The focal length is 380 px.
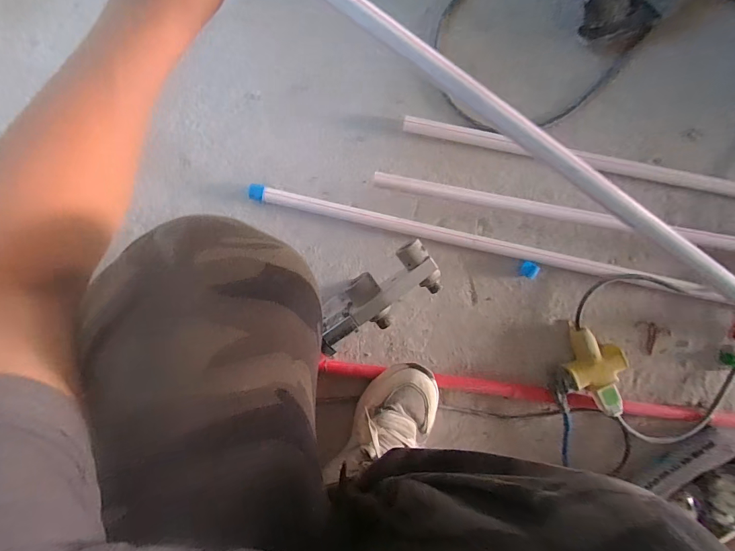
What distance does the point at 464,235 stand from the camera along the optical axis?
547mm

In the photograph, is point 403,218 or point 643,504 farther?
point 403,218

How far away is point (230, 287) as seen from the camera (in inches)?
7.76

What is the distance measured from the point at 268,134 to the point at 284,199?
0.094 metres

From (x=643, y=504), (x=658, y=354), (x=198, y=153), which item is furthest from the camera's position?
(x=658, y=354)

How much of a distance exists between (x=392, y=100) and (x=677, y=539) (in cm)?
51.7

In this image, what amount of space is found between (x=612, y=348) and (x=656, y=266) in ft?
0.468

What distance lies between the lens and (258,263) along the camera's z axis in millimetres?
213

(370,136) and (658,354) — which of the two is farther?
(658,354)

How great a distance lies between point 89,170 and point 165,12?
0.133m

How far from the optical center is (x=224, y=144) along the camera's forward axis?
0.532m

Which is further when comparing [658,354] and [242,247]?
[658,354]

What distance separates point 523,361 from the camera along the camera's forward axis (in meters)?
0.601

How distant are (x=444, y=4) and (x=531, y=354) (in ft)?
1.706

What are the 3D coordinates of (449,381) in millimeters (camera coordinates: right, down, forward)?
(129, 166, 601)

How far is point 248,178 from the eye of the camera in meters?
0.541

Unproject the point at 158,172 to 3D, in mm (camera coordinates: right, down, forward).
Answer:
(-291, -144, 535)

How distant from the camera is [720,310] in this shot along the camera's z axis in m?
0.549

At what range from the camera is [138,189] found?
0.535m

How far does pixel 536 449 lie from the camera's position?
0.641 metres

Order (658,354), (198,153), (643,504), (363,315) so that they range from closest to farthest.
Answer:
(643,504) → (363,315) → (198,153) → (658,354)

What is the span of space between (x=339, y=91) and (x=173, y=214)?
29.0cm

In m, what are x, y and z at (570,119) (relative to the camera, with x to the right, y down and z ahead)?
(0.296, -0.227, 0.558)
